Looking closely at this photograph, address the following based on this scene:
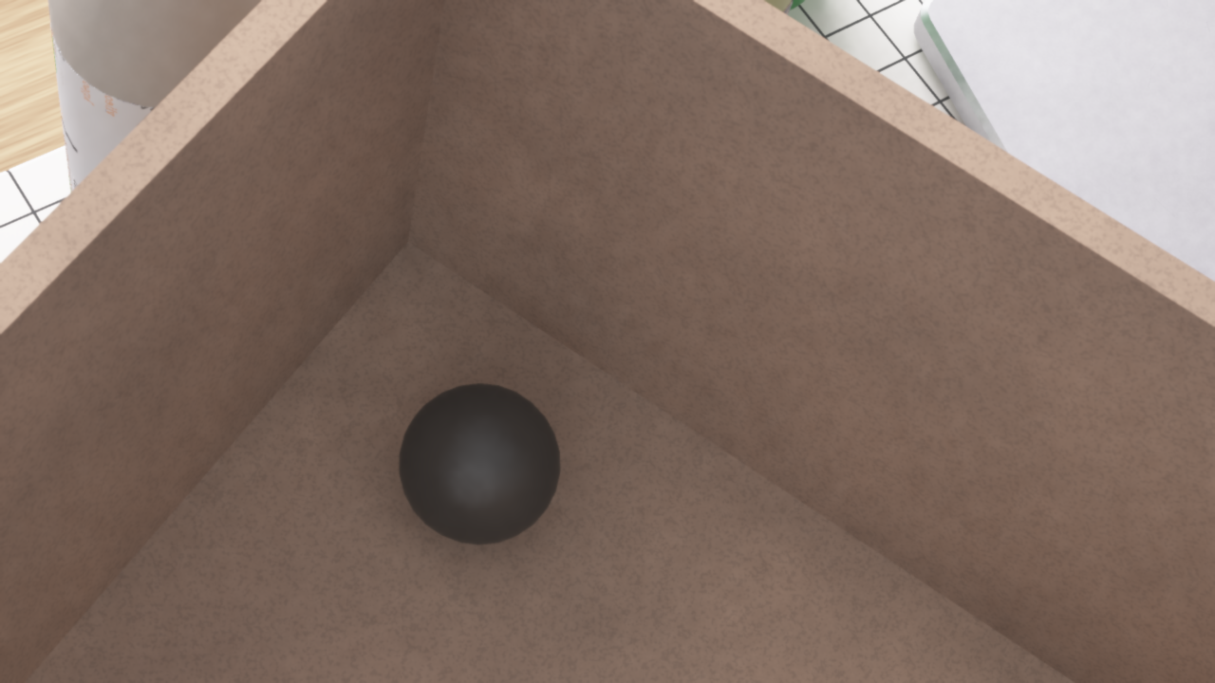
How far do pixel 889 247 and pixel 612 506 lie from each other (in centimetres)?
13.6

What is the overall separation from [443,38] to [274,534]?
14.1 cm

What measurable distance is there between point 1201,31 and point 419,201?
27.3 cm

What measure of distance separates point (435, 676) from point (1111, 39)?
1.008 ft

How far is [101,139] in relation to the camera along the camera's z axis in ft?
1.745

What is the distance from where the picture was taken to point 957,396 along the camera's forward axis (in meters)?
0.509

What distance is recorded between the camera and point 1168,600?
0.521m

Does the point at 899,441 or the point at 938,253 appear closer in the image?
the point at 938,253

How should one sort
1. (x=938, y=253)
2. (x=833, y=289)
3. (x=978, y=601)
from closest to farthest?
(x=938, y=253)
(x=833, y=289)
(x=978, y=601)

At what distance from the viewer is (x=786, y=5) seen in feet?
1.874

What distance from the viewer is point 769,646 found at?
0.568m

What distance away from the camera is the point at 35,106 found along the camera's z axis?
1.492 m

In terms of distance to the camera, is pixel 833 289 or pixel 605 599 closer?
pixel 833 289

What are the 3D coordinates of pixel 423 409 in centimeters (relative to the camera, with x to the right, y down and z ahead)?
(-4.8, 1.8, 55.0)

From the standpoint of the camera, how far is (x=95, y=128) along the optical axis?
1.735 ft

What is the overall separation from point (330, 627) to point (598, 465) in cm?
8.8

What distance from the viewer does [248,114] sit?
438 mm

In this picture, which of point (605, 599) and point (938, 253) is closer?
point (938, 253)

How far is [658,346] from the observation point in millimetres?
572

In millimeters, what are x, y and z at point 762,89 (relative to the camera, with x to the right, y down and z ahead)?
(34, -56, 464)

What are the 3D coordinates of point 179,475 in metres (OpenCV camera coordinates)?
(-0.111, 0.035, 0.545)

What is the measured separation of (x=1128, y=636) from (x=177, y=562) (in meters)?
0.250

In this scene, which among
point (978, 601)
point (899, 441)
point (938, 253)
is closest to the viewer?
point (938, 253)
